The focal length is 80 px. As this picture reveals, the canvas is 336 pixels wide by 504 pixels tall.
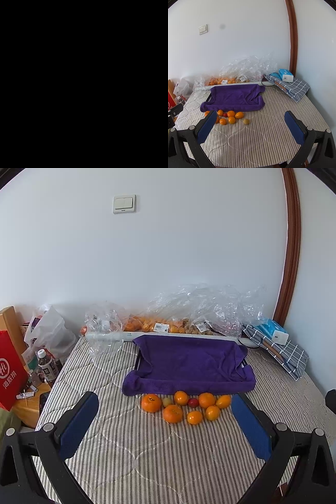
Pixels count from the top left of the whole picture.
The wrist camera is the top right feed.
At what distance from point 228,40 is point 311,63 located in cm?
69.1

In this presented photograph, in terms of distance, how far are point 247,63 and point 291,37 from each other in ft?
1.604

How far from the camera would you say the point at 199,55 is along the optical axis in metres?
0.593

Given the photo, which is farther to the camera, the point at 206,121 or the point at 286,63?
the point at 286,63

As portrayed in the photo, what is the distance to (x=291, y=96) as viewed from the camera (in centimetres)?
44.9

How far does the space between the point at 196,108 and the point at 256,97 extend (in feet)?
1.331

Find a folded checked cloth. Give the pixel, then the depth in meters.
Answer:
(294, 88), 0.502 meters

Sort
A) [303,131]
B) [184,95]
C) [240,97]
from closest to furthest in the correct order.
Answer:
[303,131] → [240,97] → [184,95]

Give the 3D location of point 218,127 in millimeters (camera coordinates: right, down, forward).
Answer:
(-156, 200, 310)

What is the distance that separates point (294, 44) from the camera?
60.6 cm

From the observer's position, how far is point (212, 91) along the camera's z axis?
514mm

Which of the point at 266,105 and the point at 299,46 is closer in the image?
the point at 266,105

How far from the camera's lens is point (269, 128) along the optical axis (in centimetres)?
30.4

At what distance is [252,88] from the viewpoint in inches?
21.39

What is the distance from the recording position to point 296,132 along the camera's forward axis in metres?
0.069

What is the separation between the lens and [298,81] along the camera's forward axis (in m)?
0.568

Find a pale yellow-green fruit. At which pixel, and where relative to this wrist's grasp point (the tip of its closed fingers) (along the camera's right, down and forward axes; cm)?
(246, 121), offset (-2.3, 12.4, 19.8)

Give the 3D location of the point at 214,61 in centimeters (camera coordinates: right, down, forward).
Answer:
(-34.0, -20.8, 64.6)

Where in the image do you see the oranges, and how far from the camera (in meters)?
(231, 114), 0.355 meters

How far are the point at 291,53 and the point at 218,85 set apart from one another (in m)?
0.714
